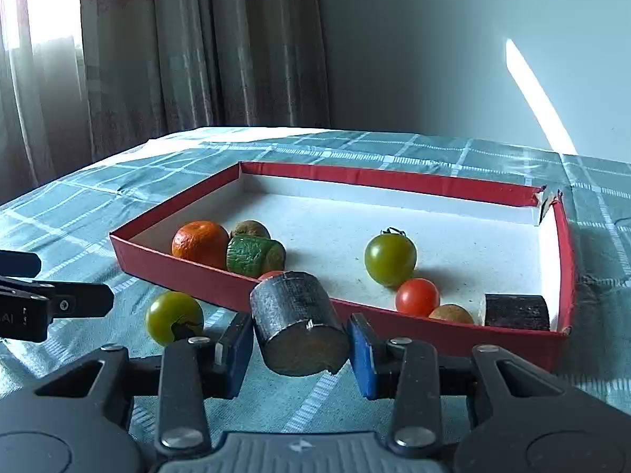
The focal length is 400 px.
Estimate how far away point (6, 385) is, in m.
0.178
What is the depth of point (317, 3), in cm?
126.0
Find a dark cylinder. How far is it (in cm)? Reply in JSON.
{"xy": [298, 329], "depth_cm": 11.2}
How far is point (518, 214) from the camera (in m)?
0.308
